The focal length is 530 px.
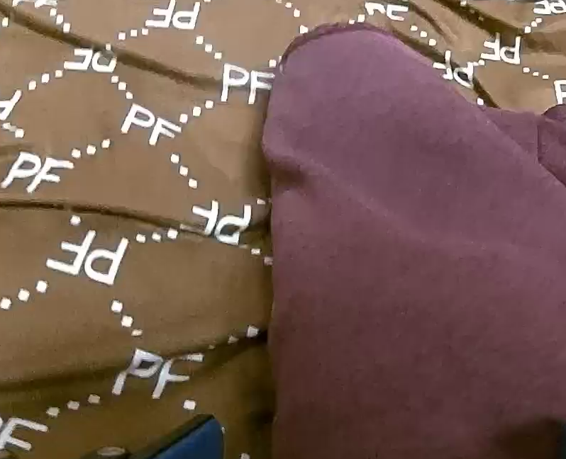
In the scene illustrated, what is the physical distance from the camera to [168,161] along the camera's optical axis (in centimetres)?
27.8

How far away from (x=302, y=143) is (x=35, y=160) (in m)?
0.14

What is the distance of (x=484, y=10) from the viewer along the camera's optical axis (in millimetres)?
370

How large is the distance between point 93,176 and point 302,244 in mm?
119

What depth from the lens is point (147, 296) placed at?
22.6 centimetres

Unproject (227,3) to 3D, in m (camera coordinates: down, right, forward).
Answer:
(-0.158, -0.045, 0.345)

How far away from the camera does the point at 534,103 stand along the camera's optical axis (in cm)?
34.8

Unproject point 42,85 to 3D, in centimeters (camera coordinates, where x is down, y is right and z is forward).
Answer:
(-8.9, -14.9, 28.9)

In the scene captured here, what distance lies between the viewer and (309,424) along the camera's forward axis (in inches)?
6.34

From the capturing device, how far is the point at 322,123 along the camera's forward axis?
26.2 cm

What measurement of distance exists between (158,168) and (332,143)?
0.09m

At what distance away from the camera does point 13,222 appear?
0.755 ft

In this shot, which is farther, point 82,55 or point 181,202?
point 82,55

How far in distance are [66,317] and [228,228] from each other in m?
0.09

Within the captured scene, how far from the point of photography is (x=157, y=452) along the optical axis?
0.350 feet

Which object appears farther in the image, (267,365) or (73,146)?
(73,146)

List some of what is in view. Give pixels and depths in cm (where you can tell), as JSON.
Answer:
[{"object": "small maroon garment", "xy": [437, 255]}, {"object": "brown bedspread", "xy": [32, 170], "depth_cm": 24.7}]

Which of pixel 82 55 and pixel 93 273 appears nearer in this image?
pixel 93 273
